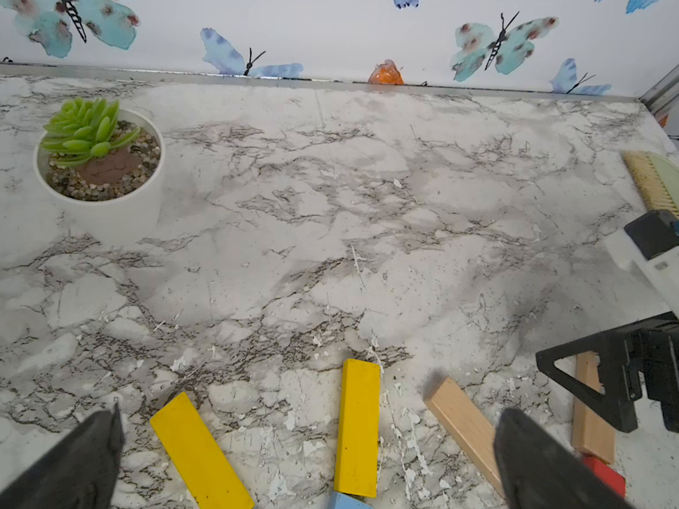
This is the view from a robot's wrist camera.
What side-to-side motion aligns the claw with the succulent pot near (102, 166)? Roughly is fine.
left: 15 cm
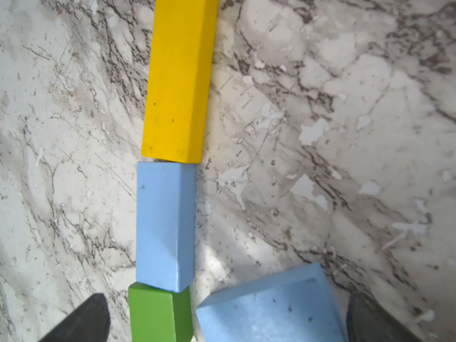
What side-to-side motion aligns the claw with the yellow bar near (181, 60)? Roughly is fine.
left: 2 cm
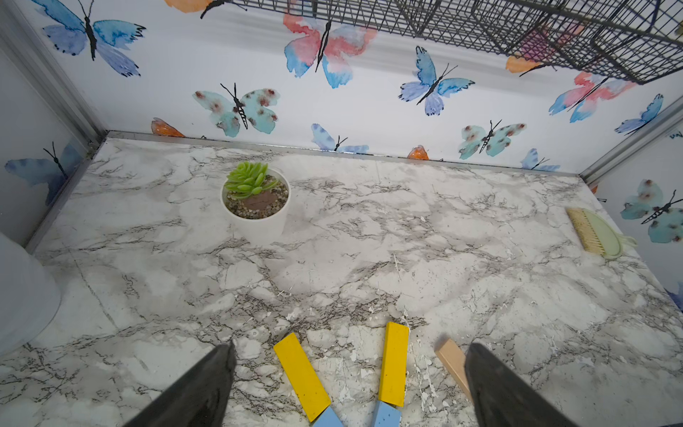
What side-to-side motion aligns the claw with the succulent pot near (257, 201)? Roughly is fine.
left: 12 cm
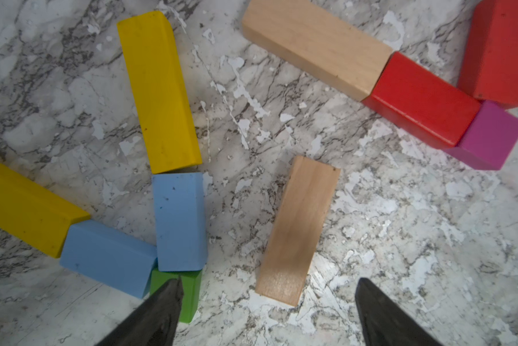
What side-to-side motion aligns the claw with the loose tan bar? Roughly is fine.
right: 2 cm
